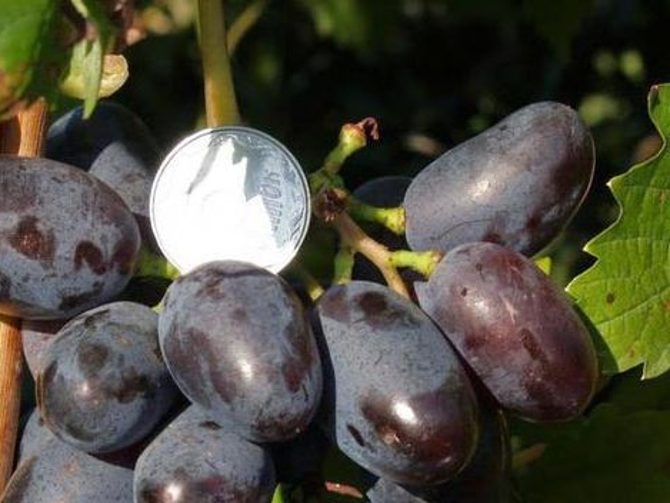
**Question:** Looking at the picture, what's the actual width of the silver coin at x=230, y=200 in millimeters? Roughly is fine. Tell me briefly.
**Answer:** My estimate is 24 millimetres.

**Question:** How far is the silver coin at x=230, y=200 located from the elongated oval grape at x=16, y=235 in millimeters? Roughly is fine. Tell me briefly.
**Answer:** Straight line: 37 millimetres.

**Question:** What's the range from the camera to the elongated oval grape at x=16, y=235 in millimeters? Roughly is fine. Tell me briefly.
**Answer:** Estimated at 323 millimetres.

